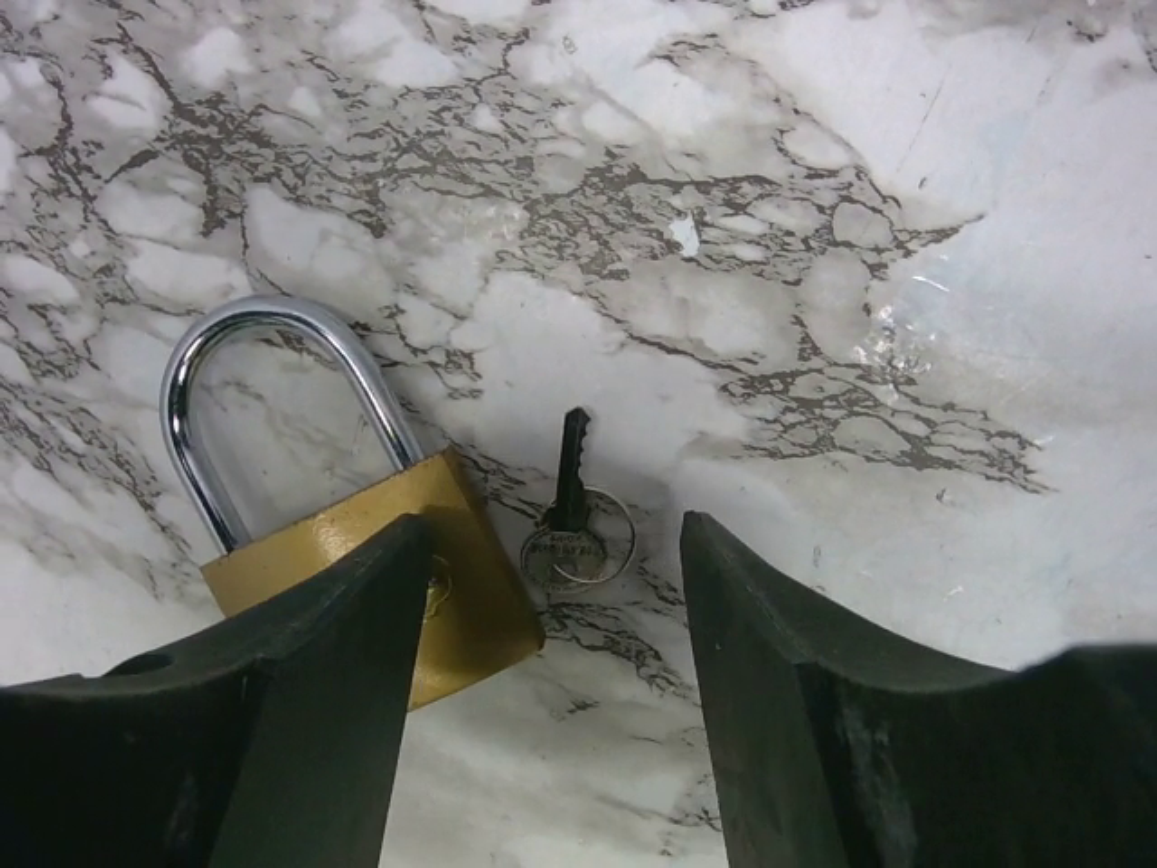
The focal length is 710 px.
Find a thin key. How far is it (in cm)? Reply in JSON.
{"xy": [568, 516], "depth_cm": 16.3}
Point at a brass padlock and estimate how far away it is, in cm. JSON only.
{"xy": [479, 628], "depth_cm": 15.4}
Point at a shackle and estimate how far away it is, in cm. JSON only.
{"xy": [302, 317], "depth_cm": 16.3}
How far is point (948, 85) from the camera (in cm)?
13.7
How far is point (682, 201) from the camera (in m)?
0.148
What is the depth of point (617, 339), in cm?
15.5
